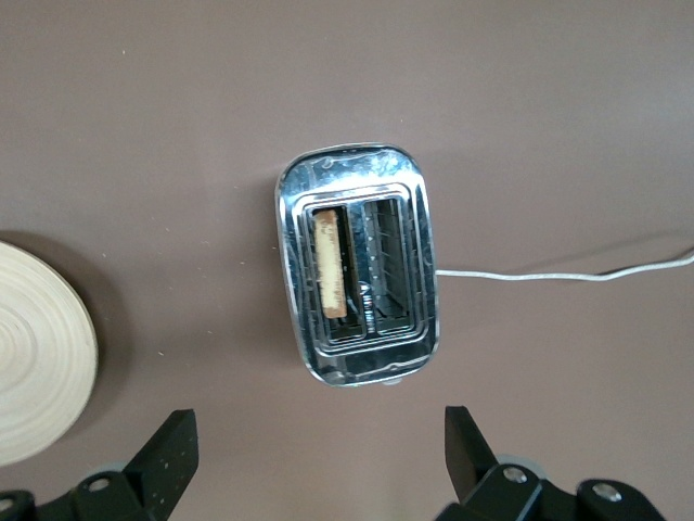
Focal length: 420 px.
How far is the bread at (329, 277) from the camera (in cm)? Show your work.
Actual span ≈ 11.0 cm
Edge pixels: (322, 211), (334, 318)
Apparent span = √((334 - 322)² + (318 - 211)²) = 108 px
Depth = focal length × actual span / apparent span = 420 × 11.0 / 108 = 42.8 cm
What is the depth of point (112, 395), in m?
0.59
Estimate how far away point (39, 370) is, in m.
0.54
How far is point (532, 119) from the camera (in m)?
0.61
